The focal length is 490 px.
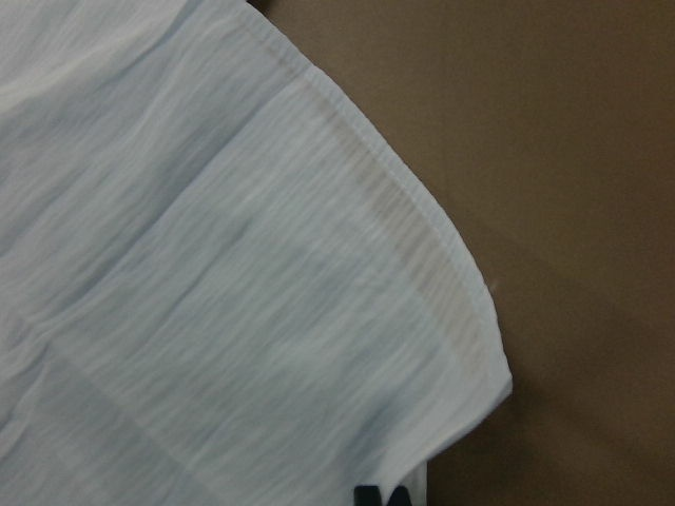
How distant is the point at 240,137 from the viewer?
0.668 feet

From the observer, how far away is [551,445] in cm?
15.0

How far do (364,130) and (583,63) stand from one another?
85mm

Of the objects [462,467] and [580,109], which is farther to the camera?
[580,109]

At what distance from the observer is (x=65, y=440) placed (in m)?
0.183

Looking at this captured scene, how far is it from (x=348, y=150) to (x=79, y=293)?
0.124m

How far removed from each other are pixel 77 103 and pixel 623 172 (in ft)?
0.758

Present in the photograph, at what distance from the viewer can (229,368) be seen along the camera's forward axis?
0.585 ft

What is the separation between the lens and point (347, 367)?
0.553ft

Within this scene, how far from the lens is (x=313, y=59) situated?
0.682 ft

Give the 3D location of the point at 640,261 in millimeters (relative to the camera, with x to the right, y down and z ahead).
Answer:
(98, 3, 159)

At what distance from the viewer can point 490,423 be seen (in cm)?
15.6

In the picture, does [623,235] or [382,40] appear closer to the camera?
[623,235]

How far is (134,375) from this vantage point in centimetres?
18.5

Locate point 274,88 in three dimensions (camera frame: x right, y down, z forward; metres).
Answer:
(-0.027, -0.069, 0.207)

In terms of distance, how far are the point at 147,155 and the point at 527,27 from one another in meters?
0.165

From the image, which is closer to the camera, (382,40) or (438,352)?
(438,352)

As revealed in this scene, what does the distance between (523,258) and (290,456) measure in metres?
0.104

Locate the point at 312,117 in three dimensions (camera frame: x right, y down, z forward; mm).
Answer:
(-11, -55, 199)

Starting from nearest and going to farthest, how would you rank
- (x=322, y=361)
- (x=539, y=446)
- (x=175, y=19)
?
(x=539, y=446) → (x=322, y=361) → (x=175, y=19)

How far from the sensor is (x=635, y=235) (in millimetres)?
161

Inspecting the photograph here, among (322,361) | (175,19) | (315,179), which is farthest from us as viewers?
(175,19)
